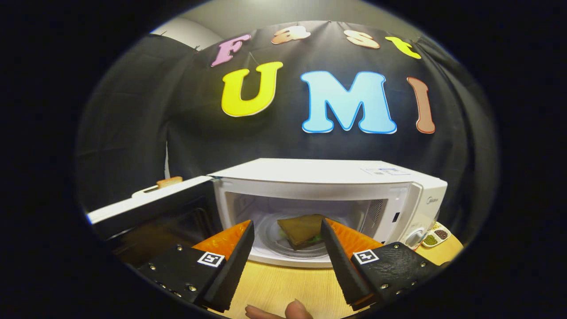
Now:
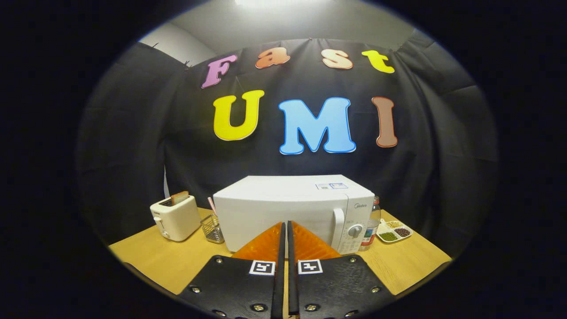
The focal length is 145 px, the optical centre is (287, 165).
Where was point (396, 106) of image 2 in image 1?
[430, 90]
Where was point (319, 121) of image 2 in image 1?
[351, 95]
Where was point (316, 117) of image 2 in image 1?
[348, 90]
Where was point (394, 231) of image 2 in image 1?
[434, 234]
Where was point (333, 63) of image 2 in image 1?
[359, 41]
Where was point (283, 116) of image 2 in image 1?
[307, 88]
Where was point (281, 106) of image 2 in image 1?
[303, 77]
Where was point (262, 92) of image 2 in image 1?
[280, 63]
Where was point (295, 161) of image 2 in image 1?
[321, 142]
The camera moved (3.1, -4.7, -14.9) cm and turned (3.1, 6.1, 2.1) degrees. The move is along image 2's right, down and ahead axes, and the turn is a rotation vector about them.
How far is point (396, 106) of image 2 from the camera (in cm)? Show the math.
Same point in image 1: (430, 90)
Lens distortion: too large to triangulate
Depth by eye: about 56.0 cm
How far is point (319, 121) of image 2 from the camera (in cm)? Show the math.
Same point in image 1: (351, 95)
Lens distortion: too large to triangulate
Depth by eye: about 61.5 cm
